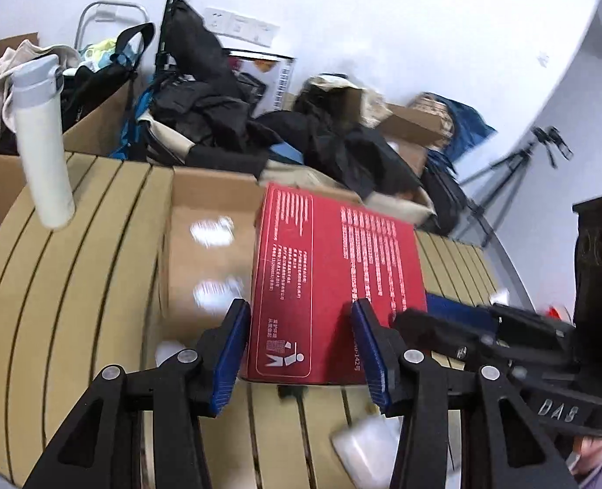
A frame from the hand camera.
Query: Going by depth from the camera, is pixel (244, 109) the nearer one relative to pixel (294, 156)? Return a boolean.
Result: True
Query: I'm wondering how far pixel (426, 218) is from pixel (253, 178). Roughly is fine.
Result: 514 mm
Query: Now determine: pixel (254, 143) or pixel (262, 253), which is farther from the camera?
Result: Pixel (254, 143)
